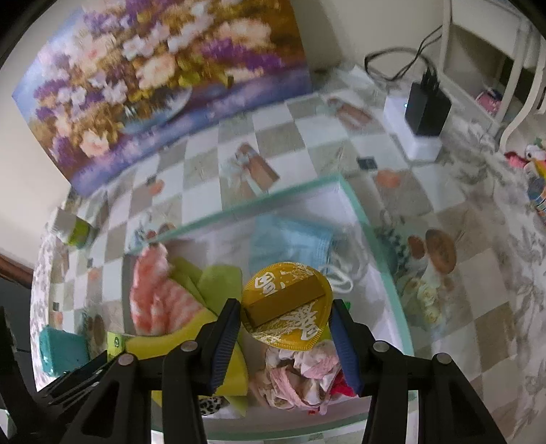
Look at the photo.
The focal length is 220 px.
Prompt: Tell me the distance between the camera and the spot at (x=126, y=277).
[A] 2.6 inches
[B] 9.7 inches
[C] 5.0 inches
Response: [B]

Prompt: The spot at (x=212, y=167) to the spot at (x=335, y=308), how far?
[A] 4.8 inches
[B] 11.0 inches
[C] 7.3 inches
Response: [B]

Prompt: How far back from the lens is the spot at (x=386, y=394)?
[A] 0.4 inches
[B] 0.2 inches
[C] 1.7 inches
[D] 0.8 inches
Response: [C]

Prompt: Which one is more in the foreground, the spot at (x=124, y=92) or the spot at (x=287, y=314)?
[A] the spot at (x=124, y=92)
[B] the spot at (x=287, y=314)
Response: [B]

Prompt: Estimate depth: the spot at (x=335, y=308).
[A] 4.0 inches
[B] 6.2 inches
Response: [A]

